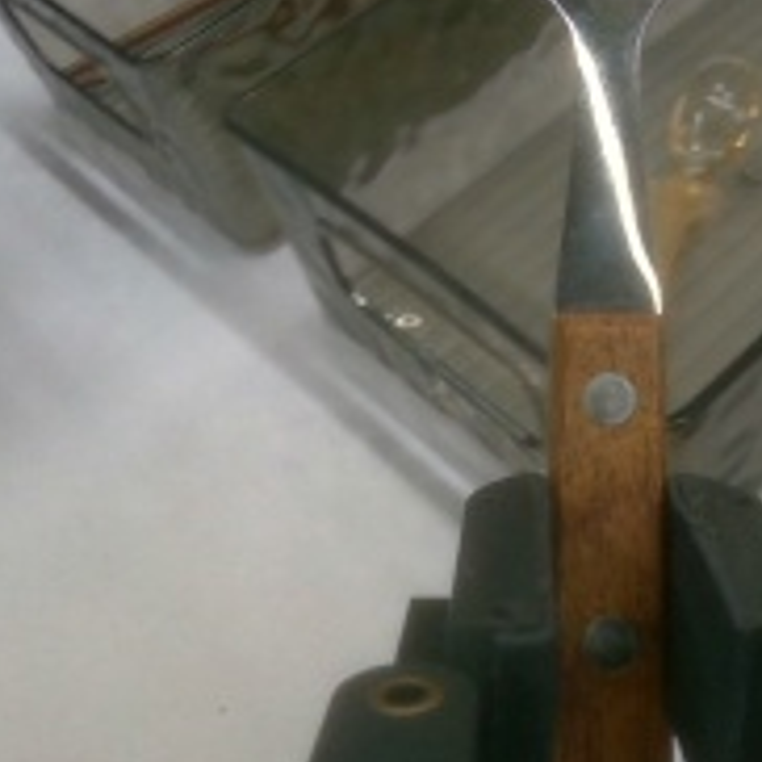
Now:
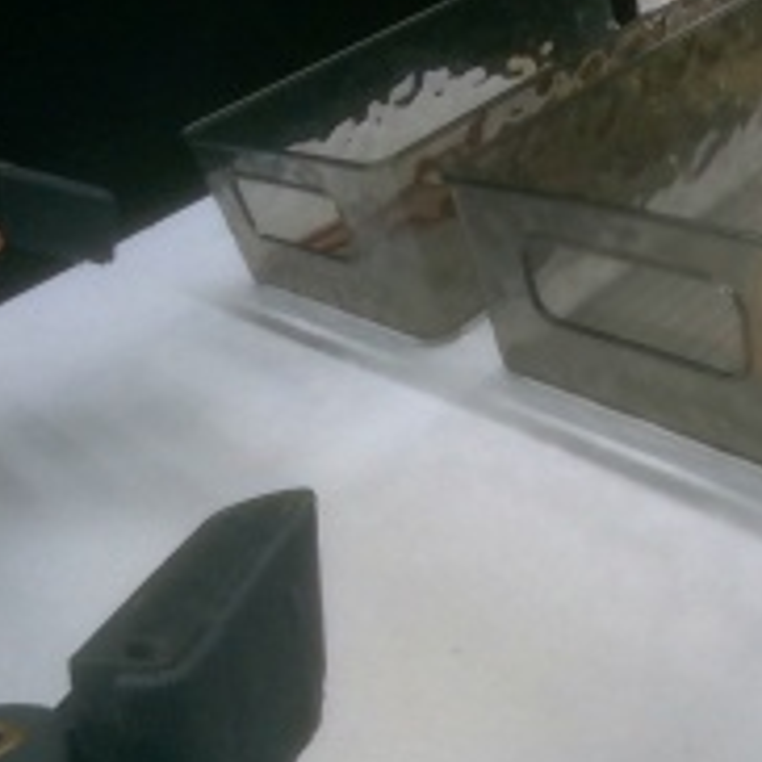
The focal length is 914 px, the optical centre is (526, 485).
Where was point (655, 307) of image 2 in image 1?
[502, 249]
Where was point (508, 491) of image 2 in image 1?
[303, 496]
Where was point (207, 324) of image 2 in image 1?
out of view
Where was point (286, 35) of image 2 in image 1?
out of view
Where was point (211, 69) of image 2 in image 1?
out of view
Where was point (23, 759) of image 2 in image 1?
on the gripper
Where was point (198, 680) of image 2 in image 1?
on the gripper
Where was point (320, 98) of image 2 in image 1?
out of view
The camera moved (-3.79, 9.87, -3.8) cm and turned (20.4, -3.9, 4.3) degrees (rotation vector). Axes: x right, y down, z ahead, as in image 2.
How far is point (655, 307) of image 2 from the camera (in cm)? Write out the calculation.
Match in image 1: (502, 249)
Lens distortion: small
With the camera's turn undone = (502, 249) rotated by (-20.4, 3.9, -4.3) degrees = (560, 580)
Shift in y = 580 - 307 = 273 px
Pixels from centre = 580 - 485 = 95 px
Depth = (focal length * move down - pixels from centre * move ahead) / shift = (914 * 9.87 - 95 * (-3.8)) / 273 = (9021.18 - (-361)) / 273 = 9382.18 / 273 = 34.4 cm
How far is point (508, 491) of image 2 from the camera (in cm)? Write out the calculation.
Match in image 1: (303, 496)
Lens distortion: small
With the camera's turn undone = (303, 496) rotated by (-20.4, 3.9, -4.3) degrees = (369, 851)
Shift in y = 851 - 491 = 360 px
Pixels from centre = 851 - 485 = 366 px
Depth = (focal length * move down - pixels from centre * move ahead) / shift = (914 * 9.87 - 366 * (-3.8)) / 360 = (9021.18 - (-1390.8)) / 360 = 10411.98 / 360 = 28.9 cm
